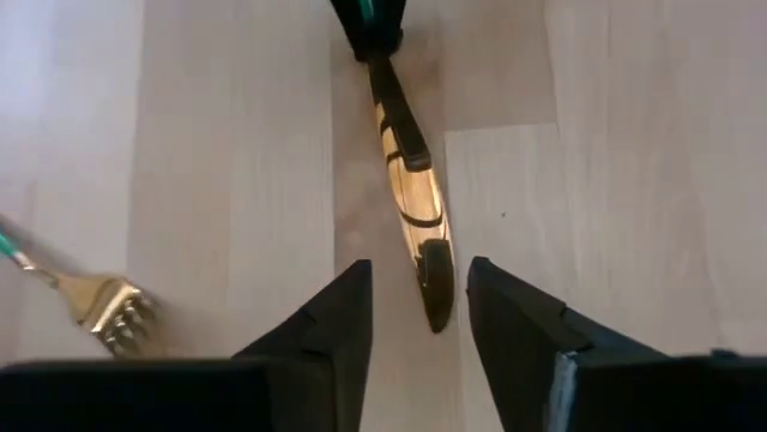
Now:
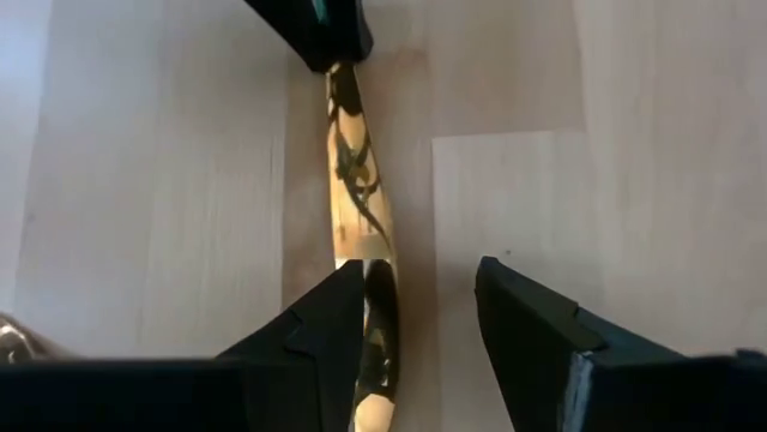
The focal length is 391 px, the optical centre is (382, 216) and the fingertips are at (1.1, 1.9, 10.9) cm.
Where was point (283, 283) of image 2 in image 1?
[335, 247]
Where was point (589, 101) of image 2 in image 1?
[559, 101]
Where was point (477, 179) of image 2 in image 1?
[479, 164]
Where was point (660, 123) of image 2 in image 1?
[613, 118]
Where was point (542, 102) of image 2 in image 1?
[525, 103]
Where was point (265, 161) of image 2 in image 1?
[318, 147]
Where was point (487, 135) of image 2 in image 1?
[486, 129]
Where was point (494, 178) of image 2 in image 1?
[492, 163]
